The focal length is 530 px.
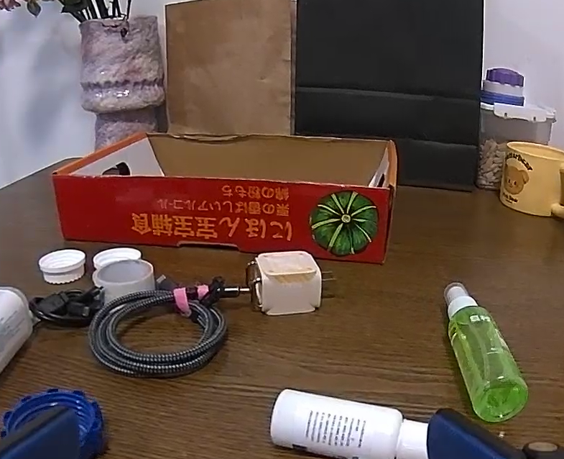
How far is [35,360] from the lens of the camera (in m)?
0.322

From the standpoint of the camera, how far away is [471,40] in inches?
25.72

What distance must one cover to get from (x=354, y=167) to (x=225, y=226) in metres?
0.249

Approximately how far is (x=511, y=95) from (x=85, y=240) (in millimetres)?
577

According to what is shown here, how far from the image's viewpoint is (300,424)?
0.786ft

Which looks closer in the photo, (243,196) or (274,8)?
(243,196)

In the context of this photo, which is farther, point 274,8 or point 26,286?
point 274,8

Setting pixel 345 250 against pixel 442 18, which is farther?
pixel 442 18

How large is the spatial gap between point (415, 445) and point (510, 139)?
0.578 meters

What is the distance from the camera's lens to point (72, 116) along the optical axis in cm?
93.5

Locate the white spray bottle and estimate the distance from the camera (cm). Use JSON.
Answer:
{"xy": [336, 418], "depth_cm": 23.8}

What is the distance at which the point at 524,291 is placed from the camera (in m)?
0.427

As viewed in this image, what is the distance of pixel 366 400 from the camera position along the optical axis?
0.960 feet

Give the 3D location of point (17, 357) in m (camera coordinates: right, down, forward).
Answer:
(-0.178, 0.084, 0.321)

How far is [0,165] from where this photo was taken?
1.003 metres

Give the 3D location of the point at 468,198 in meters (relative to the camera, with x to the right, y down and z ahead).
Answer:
(0.246, -0.044, 0.679)

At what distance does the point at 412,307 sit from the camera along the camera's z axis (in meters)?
0.399

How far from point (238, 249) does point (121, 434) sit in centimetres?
25.3
